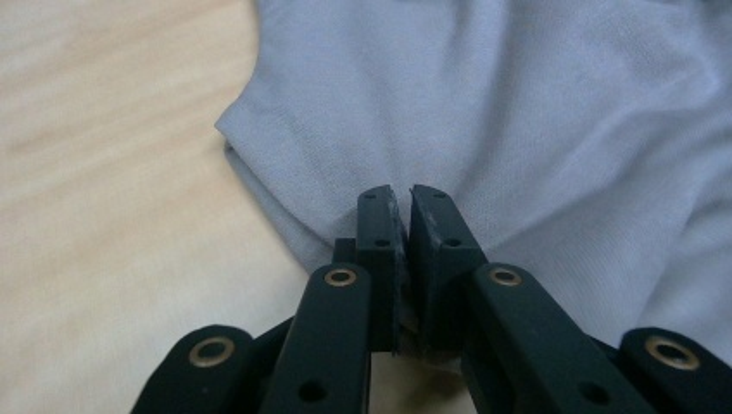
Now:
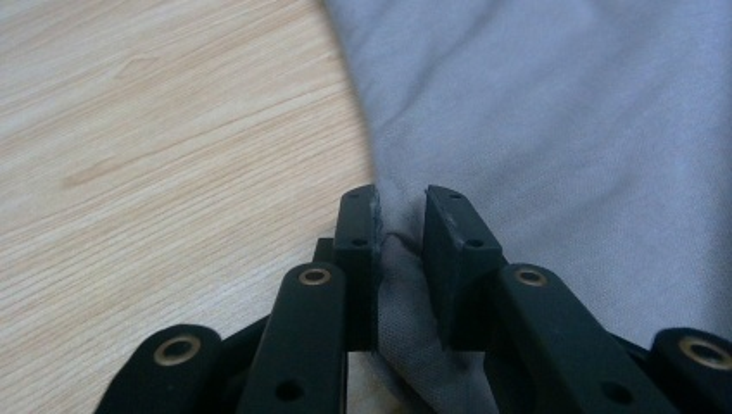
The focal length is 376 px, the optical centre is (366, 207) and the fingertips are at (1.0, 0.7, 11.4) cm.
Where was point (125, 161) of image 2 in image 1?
[76, 128]
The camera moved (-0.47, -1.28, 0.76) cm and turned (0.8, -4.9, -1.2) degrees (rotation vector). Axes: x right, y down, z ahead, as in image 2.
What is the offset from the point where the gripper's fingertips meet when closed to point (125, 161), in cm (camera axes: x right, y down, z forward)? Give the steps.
In image 1: (76, 128)
Lens distortion: small
With the camera's turn undone = (76, 128) rotated by (-0.8, 4.9, 1.2) degrees = (126, 133)
Disparity in y = 133 - 161 = -28 px
Pixels from centre = 133 - 207 = -74 px
Depth = (focal length × move down - pixels from centre × move ahead) / disparity = (376 × (-1.28) - (-74) × 0.76) / (-28) = (-481.28 - (-56.24)) / (-28) = -425.04 / (-28) = 15.2 cm
Right of the camera = (x - centre x) × depth / focal length = (125 - 366) × 15.2 / 376 = -9.7 cm
Down from the camera = (y - centre y) × depth / focal length = (161 - 207) × 15.2 / 376 = -1.9 cm
From the fingertips = (right, down, depth) - fingertips = (-9.7, -1.9, 15.2) - (1.0, 0.7, 11.4) = (-10.7, -2.6, 3.8) cm
Between the fingers? no
